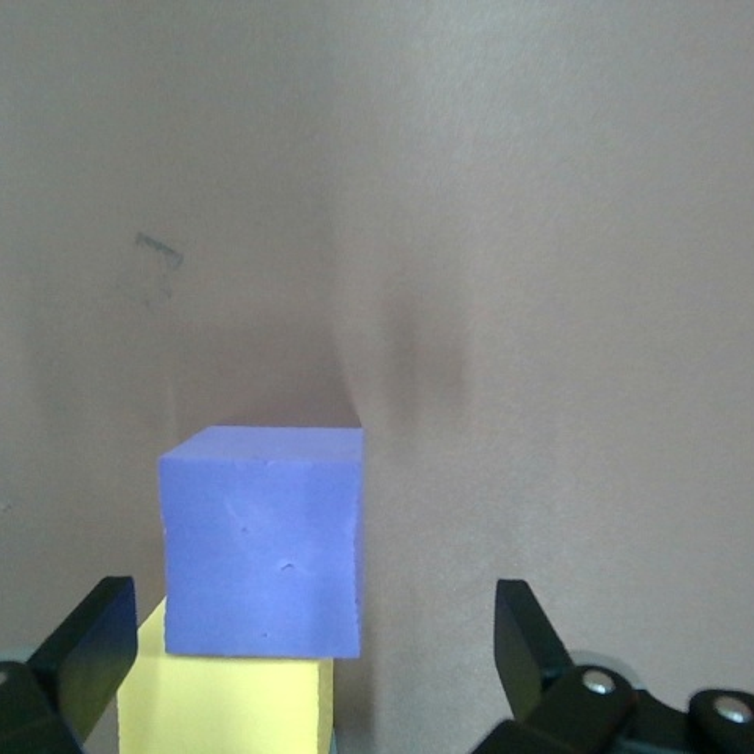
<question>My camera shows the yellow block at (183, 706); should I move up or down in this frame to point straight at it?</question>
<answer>down</answer>
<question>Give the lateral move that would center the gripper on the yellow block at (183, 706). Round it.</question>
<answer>left: 0.04m</answer>
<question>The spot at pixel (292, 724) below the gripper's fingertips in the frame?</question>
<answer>yes</answer>
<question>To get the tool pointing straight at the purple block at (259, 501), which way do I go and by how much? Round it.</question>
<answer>left: 0.02m; up: 0.03m</answer>
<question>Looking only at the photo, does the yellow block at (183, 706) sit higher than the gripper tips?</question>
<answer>no</answer>
